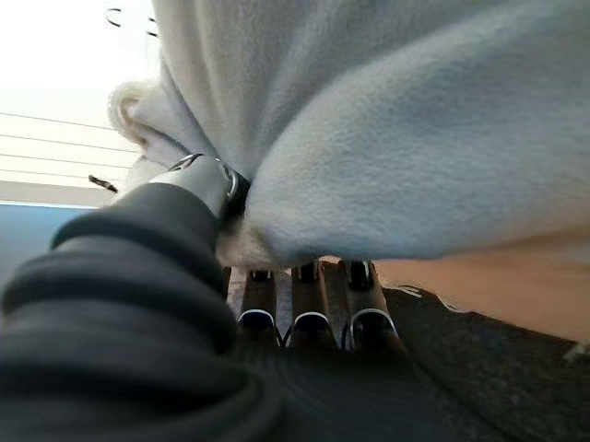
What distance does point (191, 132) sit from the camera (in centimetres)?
11.8

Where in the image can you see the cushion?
(387, 129)

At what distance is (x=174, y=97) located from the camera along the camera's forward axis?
117 millimetres

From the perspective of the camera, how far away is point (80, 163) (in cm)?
92.0
